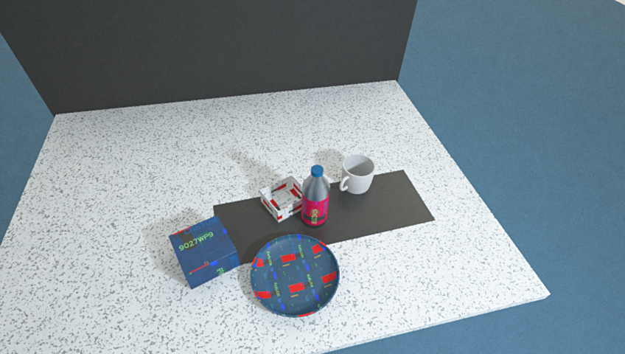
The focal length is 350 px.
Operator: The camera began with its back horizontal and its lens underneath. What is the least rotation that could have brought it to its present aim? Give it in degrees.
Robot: 43
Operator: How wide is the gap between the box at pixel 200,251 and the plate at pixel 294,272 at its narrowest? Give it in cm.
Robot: 3.4
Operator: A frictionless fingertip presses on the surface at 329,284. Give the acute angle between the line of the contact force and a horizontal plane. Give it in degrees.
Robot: 66
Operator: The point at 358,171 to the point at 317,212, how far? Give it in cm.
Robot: 25.3
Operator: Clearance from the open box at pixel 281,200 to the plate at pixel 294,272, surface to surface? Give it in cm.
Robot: 6.2
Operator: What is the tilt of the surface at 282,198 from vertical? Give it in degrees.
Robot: 90
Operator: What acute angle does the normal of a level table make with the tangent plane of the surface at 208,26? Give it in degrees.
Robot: 0
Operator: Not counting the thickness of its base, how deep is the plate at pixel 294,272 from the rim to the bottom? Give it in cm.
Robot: 2.5
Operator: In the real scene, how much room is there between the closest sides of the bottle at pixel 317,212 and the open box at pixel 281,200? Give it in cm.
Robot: 0.9
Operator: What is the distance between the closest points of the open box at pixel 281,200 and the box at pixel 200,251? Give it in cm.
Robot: 13.7
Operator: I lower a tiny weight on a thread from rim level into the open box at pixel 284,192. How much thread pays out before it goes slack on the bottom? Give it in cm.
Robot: 4.6
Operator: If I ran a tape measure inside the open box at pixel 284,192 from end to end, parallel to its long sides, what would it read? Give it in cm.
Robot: 10.2
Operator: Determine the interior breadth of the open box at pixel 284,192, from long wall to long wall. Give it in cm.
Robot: 8.8
